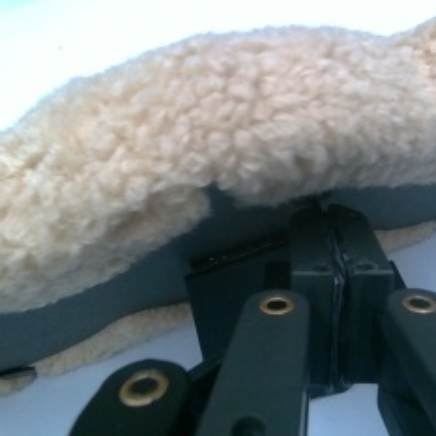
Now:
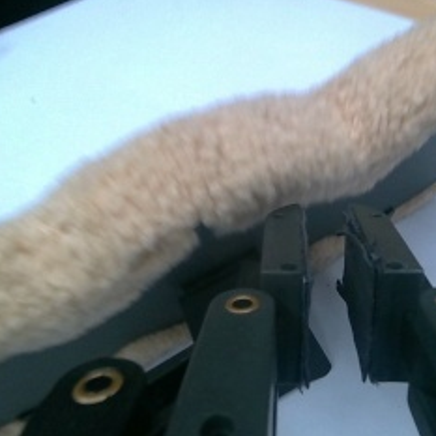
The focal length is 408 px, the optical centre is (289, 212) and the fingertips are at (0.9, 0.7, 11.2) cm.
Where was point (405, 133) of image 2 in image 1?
out of view
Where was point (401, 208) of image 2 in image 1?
out of view
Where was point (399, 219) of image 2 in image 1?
out of view
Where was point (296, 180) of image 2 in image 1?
[359, 147]
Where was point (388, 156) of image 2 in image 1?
out of view
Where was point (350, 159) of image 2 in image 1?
[435, 132]
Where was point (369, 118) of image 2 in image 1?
out of view
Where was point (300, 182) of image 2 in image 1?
[363, 151]
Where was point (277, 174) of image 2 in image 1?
[334, 134]
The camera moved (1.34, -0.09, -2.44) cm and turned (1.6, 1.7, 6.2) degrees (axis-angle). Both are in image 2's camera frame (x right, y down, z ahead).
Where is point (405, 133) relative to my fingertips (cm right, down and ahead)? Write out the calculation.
In image 1: out of view, so can't triangulate
Estimated depth ~ 12.2 cm
Right of the camera = (x - centre x) * depth / focal length = (405 - 289) * 12.2 / 408 = 3.5 cm
Down from the camera = (y - centre y) * depth / focal length = (133 - 212) * 12.2 / 408 = -2.4 cm
From the fingertips = (right, down, depth) - fingertips = (3.5, -2.4, 12.2) - (0.9, 0.7, 11.2) = (2.6, -3.1, 1.0) cm
Between the fingers? no
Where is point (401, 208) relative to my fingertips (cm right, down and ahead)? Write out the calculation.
In image 1: out of view, so can't triangulate
Estimated depth ~ 22.0 cm
Right of the camera = (x - centre x) * depth / focal length = (401 - 289) * 22.0 / 408 = 6.0 cm
Down from the camera = (y - centre y) * depth / focal length = (208 - 212) * 22.0 / 408 = -0.2 cm
From the fingertips = (right, down, depth) - fingertips = (6.0, -0.2, 22.0) - (0.9, 0.7, 11.2) = (5.1, -0.9, 10.8) cm
Between the fingers? no
